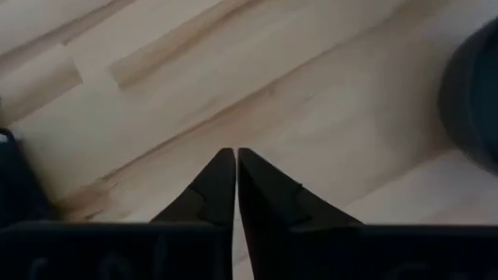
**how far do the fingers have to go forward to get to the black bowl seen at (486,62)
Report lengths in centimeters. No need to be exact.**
19 cm.

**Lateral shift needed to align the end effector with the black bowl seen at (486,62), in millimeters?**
Right: 246 mm.

